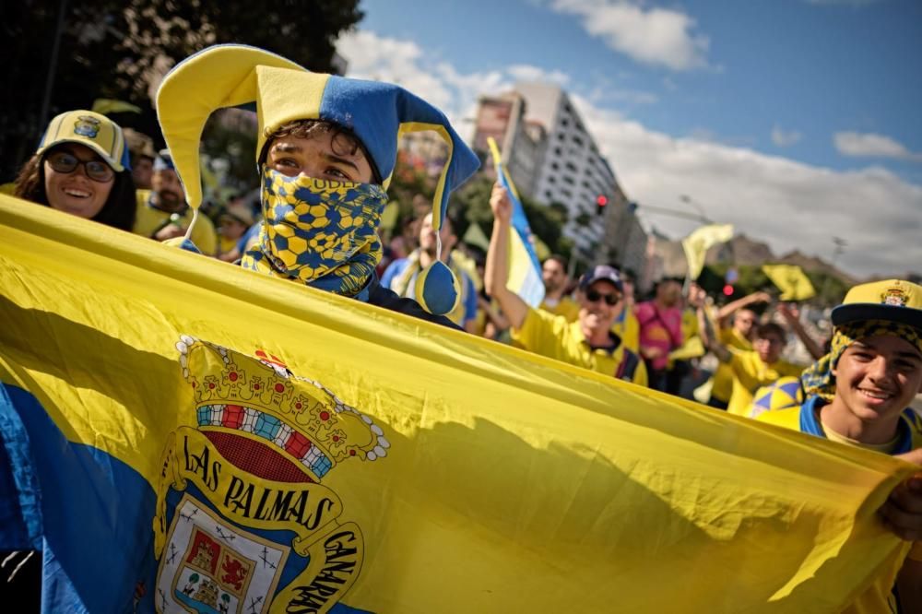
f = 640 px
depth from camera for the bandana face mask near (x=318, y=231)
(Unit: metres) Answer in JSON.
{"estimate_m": 0.836}
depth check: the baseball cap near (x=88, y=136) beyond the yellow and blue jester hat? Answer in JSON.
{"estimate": true}
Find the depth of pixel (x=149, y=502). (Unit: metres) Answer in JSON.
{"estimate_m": 0.785}
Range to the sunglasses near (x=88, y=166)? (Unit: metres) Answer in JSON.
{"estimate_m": 1.360}
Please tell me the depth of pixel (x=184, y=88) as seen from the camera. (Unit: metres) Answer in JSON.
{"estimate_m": 0.896}
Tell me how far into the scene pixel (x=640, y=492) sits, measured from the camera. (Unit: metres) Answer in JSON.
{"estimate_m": 0.701}
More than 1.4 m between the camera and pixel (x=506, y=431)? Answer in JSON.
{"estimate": false}
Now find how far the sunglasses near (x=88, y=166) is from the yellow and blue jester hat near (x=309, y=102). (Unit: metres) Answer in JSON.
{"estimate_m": 0.803}
